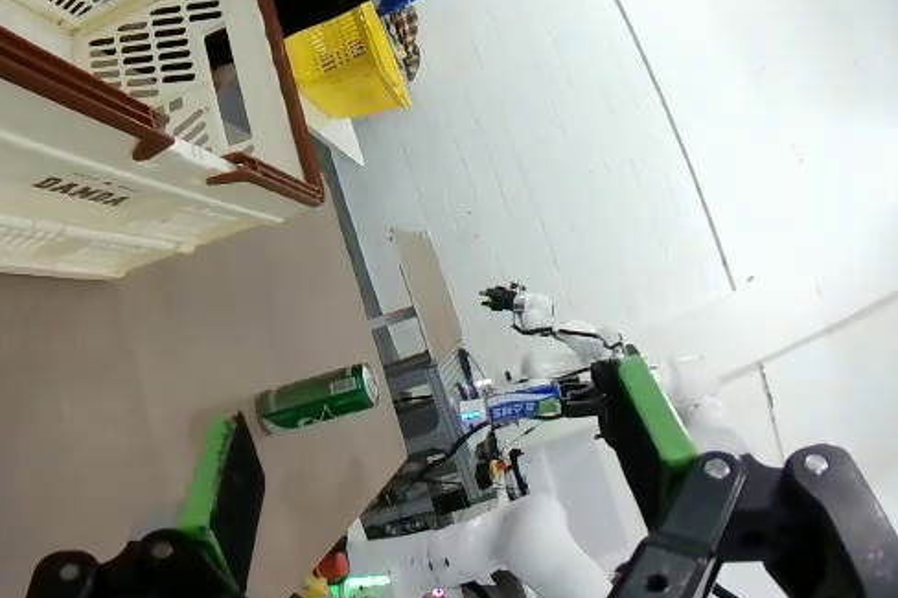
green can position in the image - 319,396
